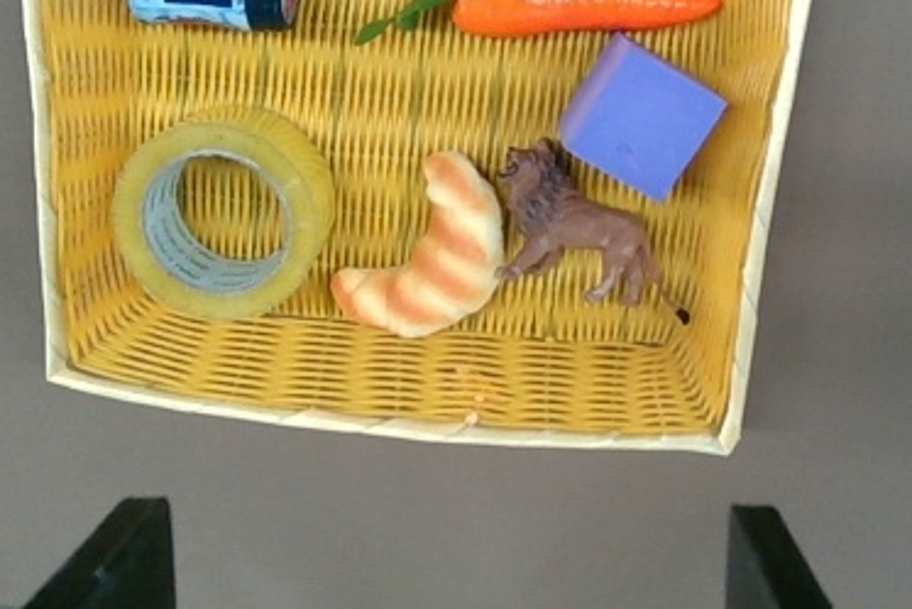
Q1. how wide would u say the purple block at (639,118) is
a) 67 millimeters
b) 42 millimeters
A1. a

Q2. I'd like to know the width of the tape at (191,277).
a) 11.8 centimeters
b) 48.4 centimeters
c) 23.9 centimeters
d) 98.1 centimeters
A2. a

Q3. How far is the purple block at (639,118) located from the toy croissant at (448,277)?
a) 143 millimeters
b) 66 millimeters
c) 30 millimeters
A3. a

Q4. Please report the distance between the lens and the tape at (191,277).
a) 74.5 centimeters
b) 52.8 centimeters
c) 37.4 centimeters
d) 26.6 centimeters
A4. b

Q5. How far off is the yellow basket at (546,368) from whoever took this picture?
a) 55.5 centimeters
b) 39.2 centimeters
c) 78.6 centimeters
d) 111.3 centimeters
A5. a

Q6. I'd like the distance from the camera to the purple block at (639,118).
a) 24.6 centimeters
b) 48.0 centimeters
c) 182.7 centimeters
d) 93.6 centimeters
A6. b

